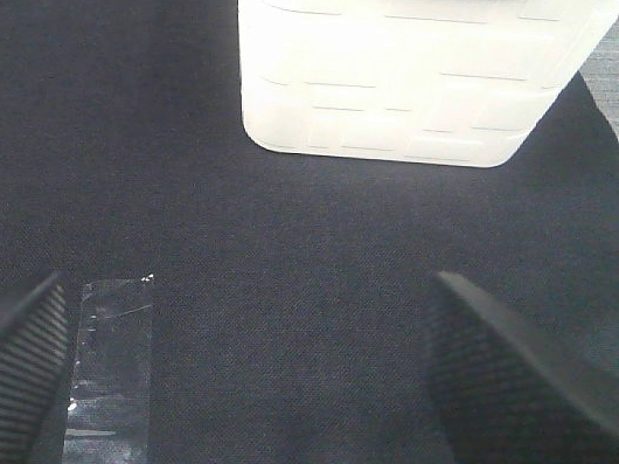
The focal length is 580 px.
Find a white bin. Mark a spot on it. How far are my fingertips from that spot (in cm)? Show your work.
Where the fingertips would meet: at (246, 315), depth ≈ 12.0 cm
White bin: at (403, 33), depth ≈ 34.2 cm
Ahead = object depth - fingertip depth = 34.2 - 12.0 = 22.2 cm
Right of the fingertips ≈ 9.2 cm
Down from the fingertips ≈ -10.7 cm
Straight-line distance = √(ahead² + right² + down²) = √(22.2² + 9.2² + (-10.7)²) = 26.3 cm
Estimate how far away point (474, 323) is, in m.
0.097
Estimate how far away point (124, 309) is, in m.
0.362
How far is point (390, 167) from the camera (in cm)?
44.7
